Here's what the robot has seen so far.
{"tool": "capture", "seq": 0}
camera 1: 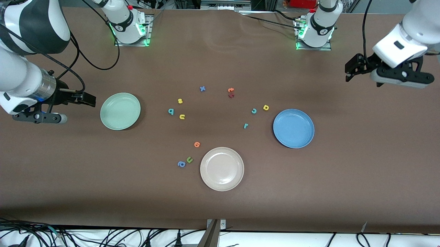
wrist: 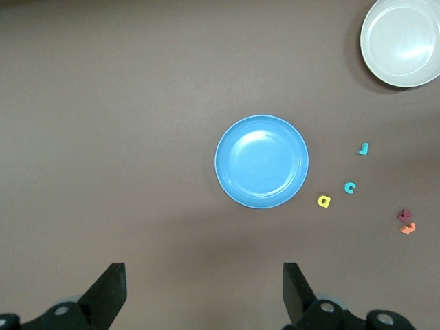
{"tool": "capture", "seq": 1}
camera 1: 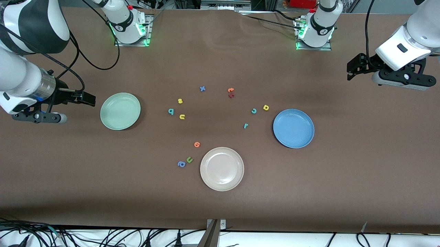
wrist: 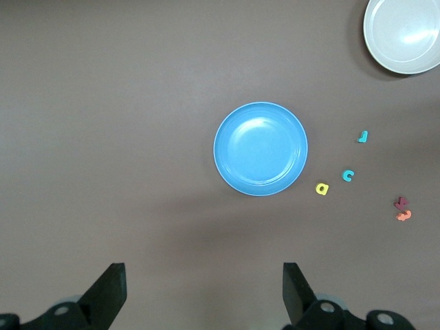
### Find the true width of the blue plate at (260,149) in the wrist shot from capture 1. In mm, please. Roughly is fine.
197 millimetres.

